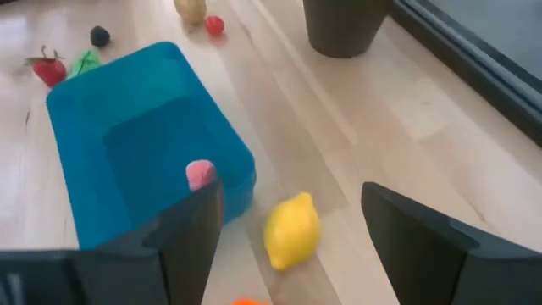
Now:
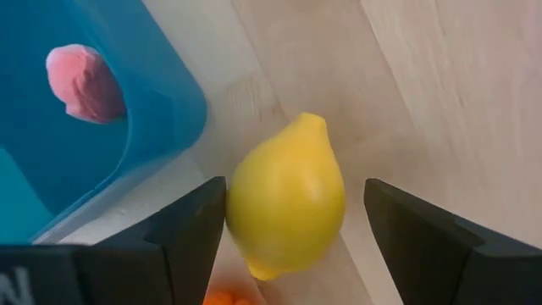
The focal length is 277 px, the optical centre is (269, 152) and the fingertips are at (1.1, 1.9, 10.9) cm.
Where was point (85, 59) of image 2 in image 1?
[209, 166]
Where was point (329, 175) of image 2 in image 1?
[313, 219]
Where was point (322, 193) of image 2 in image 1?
[310, 226]
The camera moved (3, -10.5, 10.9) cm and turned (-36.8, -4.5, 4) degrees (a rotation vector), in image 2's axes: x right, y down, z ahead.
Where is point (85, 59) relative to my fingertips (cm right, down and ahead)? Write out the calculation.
Match in image 1: (209, 166)
Lens distortion: small
Without the rotation = (209, 166) rotated by (36.8, 4.5, -4) degrees = (217, -28)
Disparity in x = 217 - 85 = 132 px
Pixels from centre = 217 - 269 = -52 px
Depth = (focal length × move right - pixels from centre × move ahead) / disparity = (277 × 3 - (-52) × 10.9) / 132 = (831 - (-566.8)) / 132 = 1397.8 / 132 = 10.6 cm
Right of the camera = (x - centre x) × depth / focal length = (85 - 269) × 10.6 / 277 = -7.0 cm
Down from the camera = (y - centre y) × depth / focal length = (59 - 152) × 10.6 / 277 = -3.6 cm
From the fingertips = (right, down, depth) - fingertips = (-7.0, -3.6, 10.6) - (1.1, 1.9, 10.9) = (-8.1, -5.5, -0.3) cm
Would closing now pinch that exact spot? no
